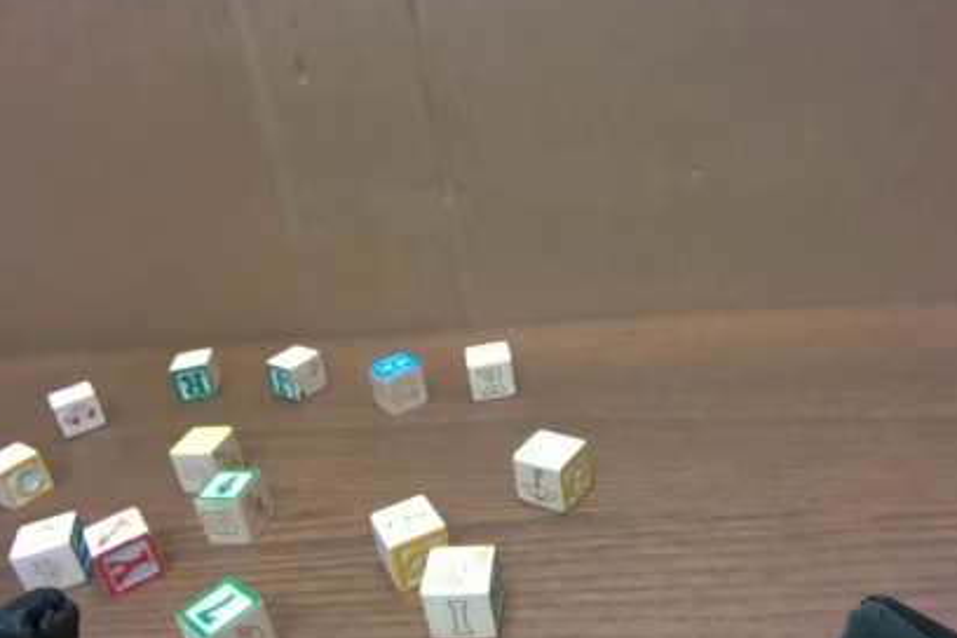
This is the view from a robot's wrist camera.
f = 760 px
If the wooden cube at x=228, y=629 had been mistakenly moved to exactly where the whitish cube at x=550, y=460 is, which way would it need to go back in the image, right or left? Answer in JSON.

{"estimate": "left"}

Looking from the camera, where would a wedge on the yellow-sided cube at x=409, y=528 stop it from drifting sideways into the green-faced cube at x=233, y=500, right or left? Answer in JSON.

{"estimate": "left"}

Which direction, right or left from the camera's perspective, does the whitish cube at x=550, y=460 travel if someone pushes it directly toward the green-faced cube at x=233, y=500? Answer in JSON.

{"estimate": "left"}

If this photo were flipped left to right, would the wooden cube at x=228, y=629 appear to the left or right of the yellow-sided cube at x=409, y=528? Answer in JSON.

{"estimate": "right"}

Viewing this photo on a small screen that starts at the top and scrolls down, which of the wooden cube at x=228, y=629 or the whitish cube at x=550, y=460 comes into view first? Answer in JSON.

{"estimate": "the whitish cube"}

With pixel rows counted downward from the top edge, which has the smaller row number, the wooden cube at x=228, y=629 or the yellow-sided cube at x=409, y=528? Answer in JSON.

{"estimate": "the yellow-sided cube"}

